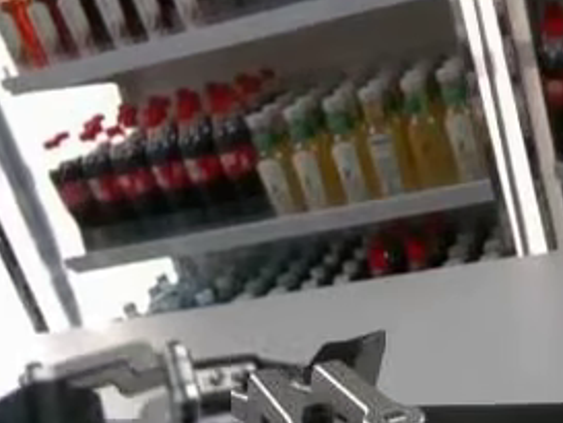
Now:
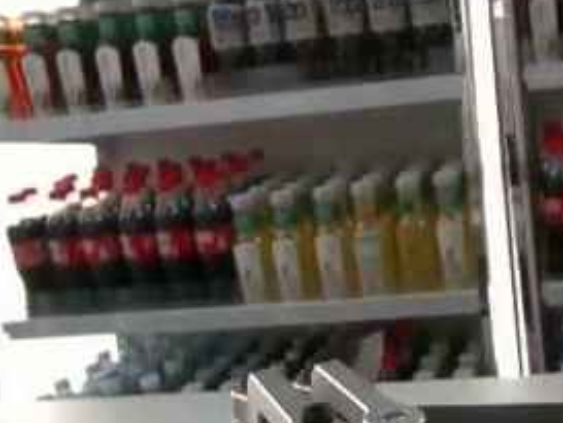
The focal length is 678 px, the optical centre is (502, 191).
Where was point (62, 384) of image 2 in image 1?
[130, 308]
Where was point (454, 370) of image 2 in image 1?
[481, 255]
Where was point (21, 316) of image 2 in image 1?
[80, 251]
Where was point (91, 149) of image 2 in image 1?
[113, 88]
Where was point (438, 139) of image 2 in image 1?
[441, 33]
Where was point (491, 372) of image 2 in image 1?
[514, 253]
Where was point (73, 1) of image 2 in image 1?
out of view
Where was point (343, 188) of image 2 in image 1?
[351, 96]
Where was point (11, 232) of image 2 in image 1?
[53, 176]
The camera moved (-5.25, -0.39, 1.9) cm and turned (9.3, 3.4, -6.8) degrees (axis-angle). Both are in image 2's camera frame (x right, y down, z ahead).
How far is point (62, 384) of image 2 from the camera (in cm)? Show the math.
Same point in image 1: (130, 308)
Lens distortion: small
With the camera's turn undone = (130, 308) rotated by (-9.3, -3.4, 6.8) degrees = (41, 380)
Shift in x = 41 - 62 = -21 px
Pixels from centre = 41 - 502 = -461 px
Depth = (focal length * move right - pixels from centre * move ahead) / shift = (678 * (-5.25) - (-461) * 1.9) / (-21) = (-3559.5 - (-875.9)) / (-21) = -2683.6 / (-21) = 127.8 cm
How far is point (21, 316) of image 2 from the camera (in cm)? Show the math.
Same point in image 1: (80, 251)
Lens distortion: small
With the camera's turn undone = (80, 251) rotated by (-9.3, -3.4, 6.8) degrees = (0, 312)
Shift in x = 0 - 21 = -21 px
Pixels from centre = 0 - 502 = -502 px
Depth = (focal length * move right - pixels from centre * move ahead) / shift = (678 * (-5.25) - (-502) * 1.9) / (-21) = (-3559.5 - (-953.8)) / (-21) = -2605.7 / (-21) = 124.1 cm
